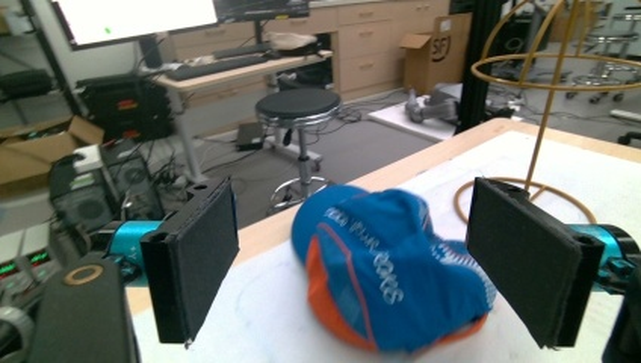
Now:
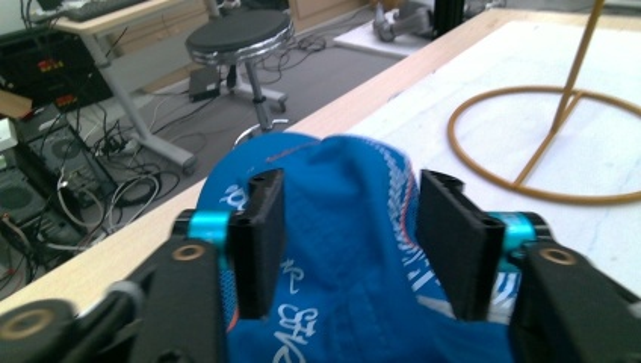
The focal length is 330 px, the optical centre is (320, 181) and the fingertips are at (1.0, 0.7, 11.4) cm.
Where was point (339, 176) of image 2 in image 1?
[395, 205]
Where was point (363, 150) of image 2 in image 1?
[409, 196]
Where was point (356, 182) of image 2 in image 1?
[404, 208]
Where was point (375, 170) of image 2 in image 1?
[413, 206]
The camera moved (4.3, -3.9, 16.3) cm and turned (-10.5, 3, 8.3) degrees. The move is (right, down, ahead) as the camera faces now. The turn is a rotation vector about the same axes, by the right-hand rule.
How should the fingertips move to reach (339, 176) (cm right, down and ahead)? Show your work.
In image 1: (395, 205)
Lens distortion: small
With the camera's turn undone = (395, 205) rotated by (10.5, -3, -8.3) degrees = (376, 135)
Shift in y = 135 - 176 = -41 px
Pixels from centre = 135 - 181 = -46 px
Depth = (focal length · move down - pixels from centre · move ahead) / shift = (330 · (-3.9) - (-46) · 16.3) / (-41) = (-1287 - (-749.8)) / (-41) = -537.2 / (-41) = 13.1 cm
Right of the camera = (x - centre x) · depth / focal length = (339 - 320) · 13.1 / 330 = 0.8 cm
Down from the camera = (y - centre y) · depth / focal length = (176 - 181) · 13.1 / 330 = -0.2 cm
Offset = (right, down, depth) - fingertips = (0.8, -0.2, 13.1) - (1.0, 0.7, 11.4) = (-0.2, -0.9, 1.7) cm
Between the fingers? no
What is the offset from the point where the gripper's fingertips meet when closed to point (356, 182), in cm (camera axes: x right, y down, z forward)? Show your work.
In image 1: (404, 208)
Lens distortion: small
With the camera's turn undone = (404, 208) rotated by (10.5, -3, -8.3) degrees = (385, 136)
Shift in y = 136 - 182 = -46 px
Pixels from centre = 136 - 181 = -45 px
Depth = (focal length · move down - pixels from centre · move ahead) / shift = (330 · (-3.9) - (-45) · 16.3) / (-46) = (-1287 - (-733.5)) / (-46) = -553.5 / (-46) = 12.0 cm
Right of the camera = (x - centre x) · depth / focal length = (356 - 320) · 12.0 / 330 = 1.3 cm
Down from the camera = (y - centre y) · depth / focal length = (182 - 181) · 12.0 / 330 = 0.0 cm
Offset = (right, down, depth) - fingertips = (1.3, 0.0, 12.0) - (1.0, 0.7, 11.4) = (0.3, -0.7, 0.6) cm
Between the fingers? maybe
